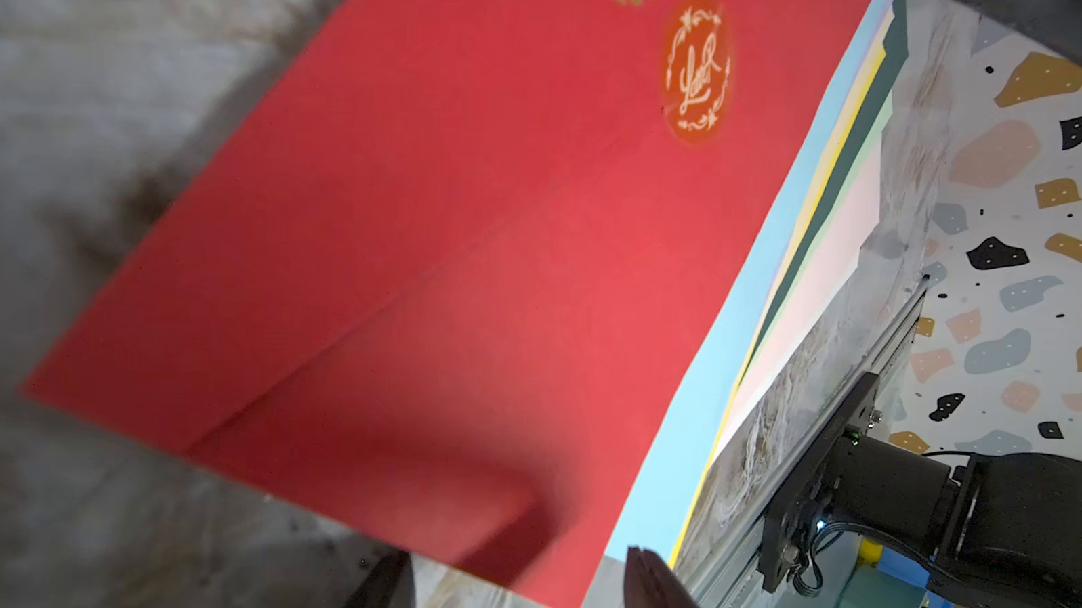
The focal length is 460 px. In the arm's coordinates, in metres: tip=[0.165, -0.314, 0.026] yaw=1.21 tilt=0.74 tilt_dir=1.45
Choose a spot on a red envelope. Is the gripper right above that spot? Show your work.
Red envelope: pixel (402, 324)
Spot straight below the gripper: (509, 566)
Offset right in the image ≈ -0.018 m
Offset up in the image ≈ 0.053 m
Image right, in the arm's axes = (cos(yaw), sin(yaw)) = (cos(1.21), sin(1.21)) = (0.353, 0.936)
Image up, in the arm's axes = (-sin(yaw), cos(yaw)) = (-0.936, 0.353)
Move = offset right × image right + offset up × image up = -0.018 × (0.353, 0.936) + 0.053 × (-0.936, 0.353) = (-0.056, 0.002) m
Target = tip + move = (0.165, -0.314) + (-0.056, 0.002) = (0.109, -0.312) m
Length of the move = √((-0.056)² + 0.002²) = 0.056 m
Lined up (within 0.02 m)? 0.056 ≥ 0.02, so no
